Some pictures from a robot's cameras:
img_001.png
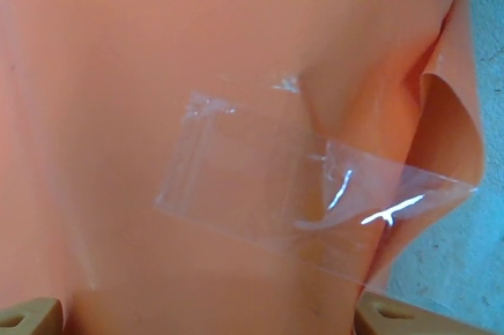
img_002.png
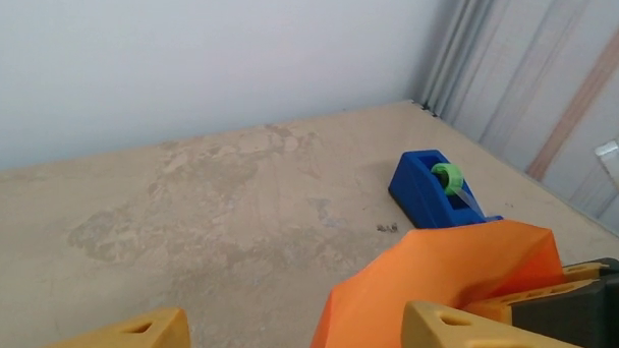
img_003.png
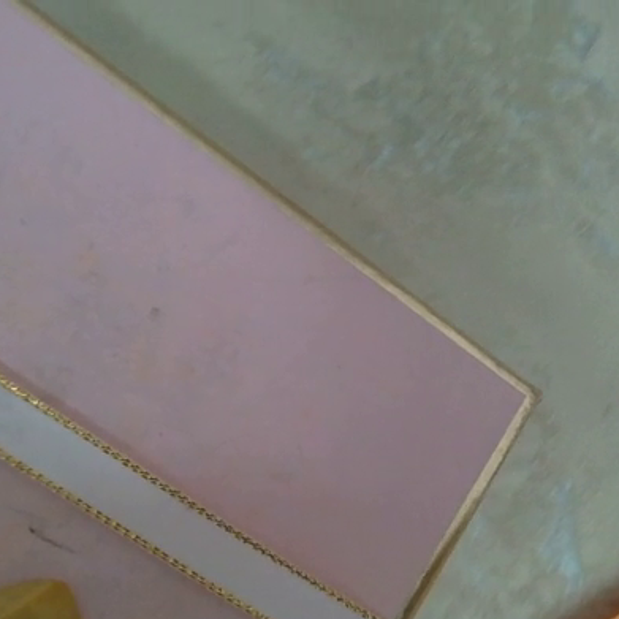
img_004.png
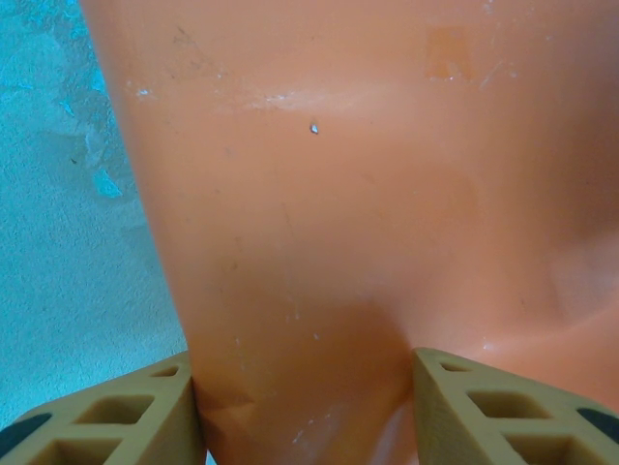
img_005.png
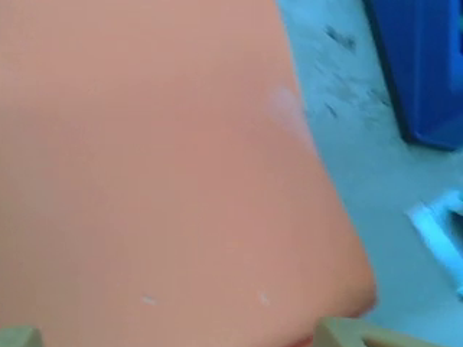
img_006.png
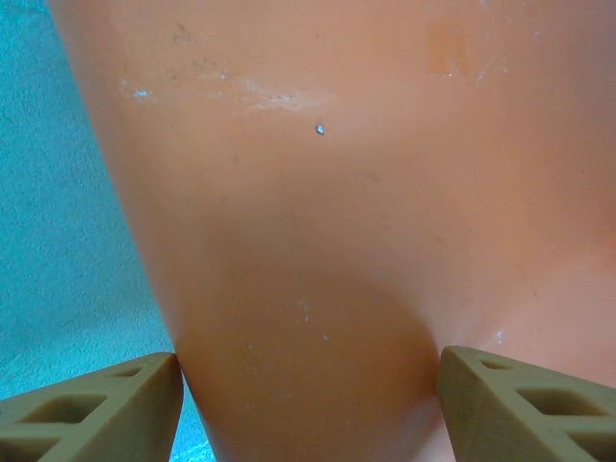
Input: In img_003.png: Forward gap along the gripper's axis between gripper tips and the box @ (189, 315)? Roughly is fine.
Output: 0.03 m
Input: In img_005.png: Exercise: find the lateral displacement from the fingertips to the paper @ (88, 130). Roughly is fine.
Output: 0.03 m to the left
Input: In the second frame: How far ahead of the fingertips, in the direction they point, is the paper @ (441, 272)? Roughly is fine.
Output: 0.08 m
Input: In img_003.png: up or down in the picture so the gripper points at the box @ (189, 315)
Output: up
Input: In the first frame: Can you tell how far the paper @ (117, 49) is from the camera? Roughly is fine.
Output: 0.09 m
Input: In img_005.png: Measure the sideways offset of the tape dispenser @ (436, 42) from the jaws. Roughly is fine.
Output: 0.19 m to the right
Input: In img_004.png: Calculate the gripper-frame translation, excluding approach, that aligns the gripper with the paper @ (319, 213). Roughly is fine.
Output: 0.00 m to the right, then 0.04 m up
